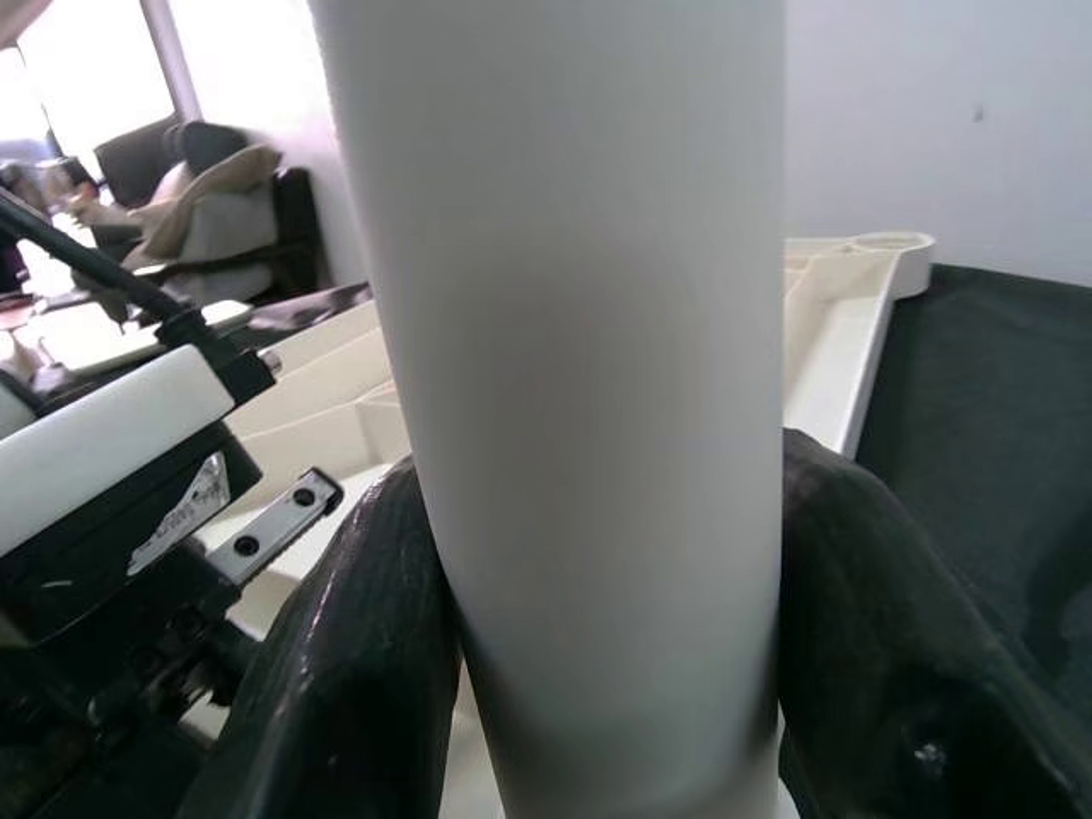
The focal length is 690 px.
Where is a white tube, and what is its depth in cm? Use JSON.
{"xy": [563, 162], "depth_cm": 5.4}
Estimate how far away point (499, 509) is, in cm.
6.0
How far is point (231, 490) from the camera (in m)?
0.132
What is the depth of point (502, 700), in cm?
6.8
